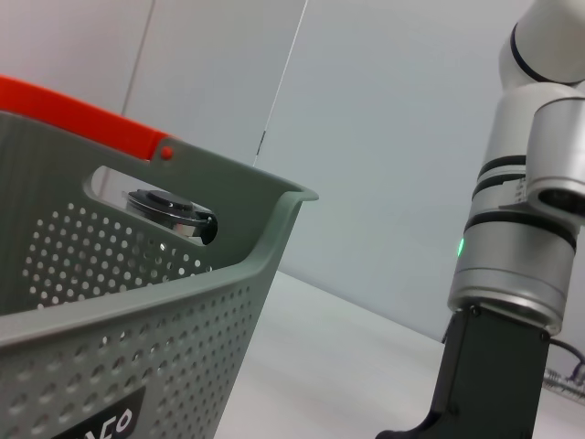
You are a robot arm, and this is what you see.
Question: How far off is pixel x=146, y=140 from whoever took this picture?
a. 0.241m b. 0.395m
Answer: b

Question: what is distance of pixel x=362, y=172 to the camera
a. 1.436m b. 0.843m
Answer: b

Question: In this picture, how far from the camera is pixel x=307, y=38?
a. 0.853m b. 0.172m c. 0.501m d. 0.294m
Answer: a

Question: What's the range from the camera to pixel x=87, y=120?
a. 0.746m b. 0.405m c. 1.375m
Answer: b

